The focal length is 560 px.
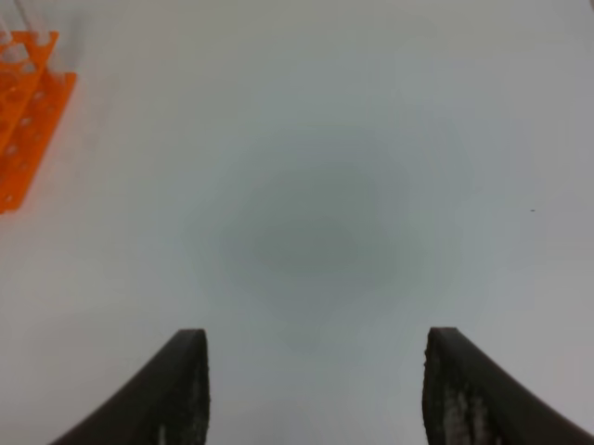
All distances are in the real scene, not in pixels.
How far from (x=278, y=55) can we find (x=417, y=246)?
9.82 inches

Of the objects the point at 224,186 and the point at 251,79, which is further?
the point at 251,79

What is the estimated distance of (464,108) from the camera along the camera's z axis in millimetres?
499

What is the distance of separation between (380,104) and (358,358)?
9.50 inches

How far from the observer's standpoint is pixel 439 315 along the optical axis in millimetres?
382

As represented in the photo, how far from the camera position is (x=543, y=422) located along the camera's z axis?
3.25 inches

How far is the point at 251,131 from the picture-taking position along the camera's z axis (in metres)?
0.490

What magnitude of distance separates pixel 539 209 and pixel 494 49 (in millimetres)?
194

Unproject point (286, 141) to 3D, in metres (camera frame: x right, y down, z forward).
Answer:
(-0.011, -0.070, 0.481)

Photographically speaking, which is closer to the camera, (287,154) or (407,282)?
(407,282)

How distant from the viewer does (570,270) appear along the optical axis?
400mm

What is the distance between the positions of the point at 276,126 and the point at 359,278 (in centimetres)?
16.6

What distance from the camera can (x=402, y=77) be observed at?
1.729 ft

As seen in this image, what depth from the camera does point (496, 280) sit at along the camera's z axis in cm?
39.7

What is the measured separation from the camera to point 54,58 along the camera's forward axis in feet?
1.668

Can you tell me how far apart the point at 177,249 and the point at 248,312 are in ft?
0.250

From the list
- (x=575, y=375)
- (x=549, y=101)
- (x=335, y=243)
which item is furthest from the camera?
(x=549, y=101)

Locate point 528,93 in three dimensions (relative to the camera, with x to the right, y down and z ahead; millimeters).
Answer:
(205, -116, 510)

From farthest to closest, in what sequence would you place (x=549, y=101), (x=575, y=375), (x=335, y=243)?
1. (x=549, y=101)
2. (x=335, y=243)
3. (x=575, y=375)

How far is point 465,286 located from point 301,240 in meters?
0.121

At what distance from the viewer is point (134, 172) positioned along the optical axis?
1.527ft

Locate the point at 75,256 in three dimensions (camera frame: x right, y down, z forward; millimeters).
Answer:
(-164, 24, 419)

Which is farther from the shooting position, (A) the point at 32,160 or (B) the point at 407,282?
(A) the point at 32,160
